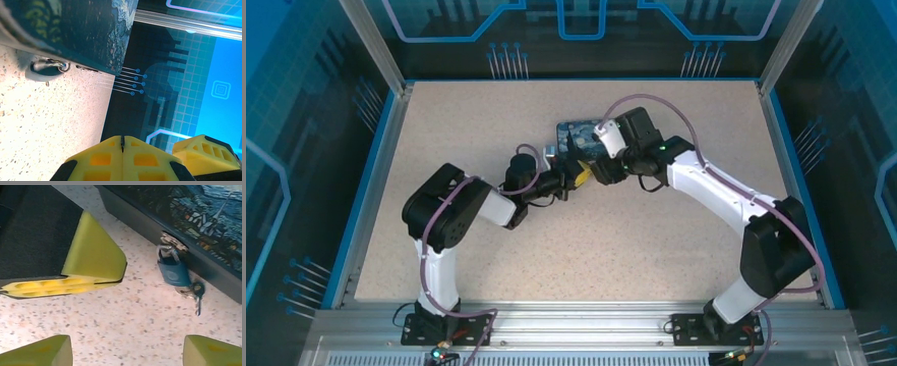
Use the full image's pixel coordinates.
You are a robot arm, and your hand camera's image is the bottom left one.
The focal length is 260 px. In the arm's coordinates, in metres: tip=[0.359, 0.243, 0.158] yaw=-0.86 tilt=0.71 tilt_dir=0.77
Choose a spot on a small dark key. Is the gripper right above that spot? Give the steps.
Small dark key: pixel (198, 293)
Going straight down, the gripper lands at: (135, 329)
Gap right in the image ≈ 0.057 m
Gap up in the image ≈ 0.030 m
Image right, in the arm's axes = (cos(yaw), sin(yaw)) = (cos(-0.86), sin(-0.86)) = (0.652, -0.758)
Image up, in the arm's axes = (-sin(yaw), cos(yaw)) = (0.758, 0.652)
Move = gap right × image right + gap up × image up = 0.057 × (0.652, -0.758) + 0.030 × (0.758, 0.652) = (0.060, -0.024) m
New position = tip + move = (0.359, 0.243) + (0.060, -0.024) = (0.419, 0.219) m
Length of the move = √(0.060² + (-0.024)²) = 0.065 m
Lined up (within 0.02 m)? 0.065 ≥ 0.02, so no
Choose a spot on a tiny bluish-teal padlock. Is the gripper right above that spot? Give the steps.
Tiny bluish-teal padlock: pixel (174, 269)
Going straight down, the gripper lands at: (135, 329)
Gap right in the image ≈ 0.034 m
Gap up in the image ≈ 0.049 m
Image right, in the arm's axes = (cos(yaw), sin(yaw)) = (cos(-0.86), sin(-0.86)) = (0.652, -0.758)
Image up, in the arm's axes = (-sin(yaw), cos(yaw)) = (0.758, 0.652)
Move = gap right × image right + gap up × image up = 0.034 × (0.652, -0.758) + 0.049 × (0.758, 0.652) = (0.059, 0.006) m
New position = tip + move = (0.359, 0.243) + (0.059, 0.006) = (0.418, 0.249) m
Length of the move = √(0.059² + 0.006²) = 0.059 m
Lined up (within 0.02 m)? 0.059 ≥ 0.02, so no
